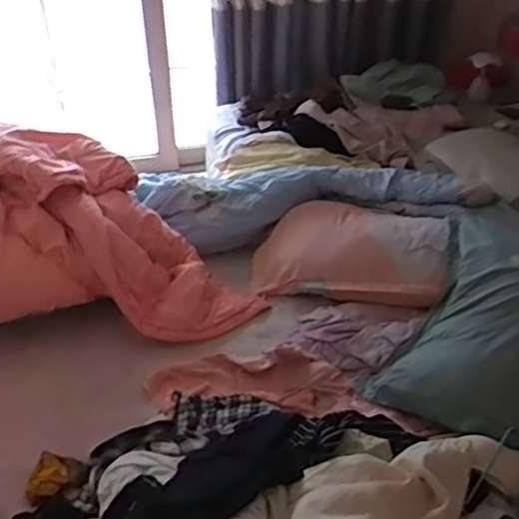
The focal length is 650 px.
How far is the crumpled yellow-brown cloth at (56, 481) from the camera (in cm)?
124.1
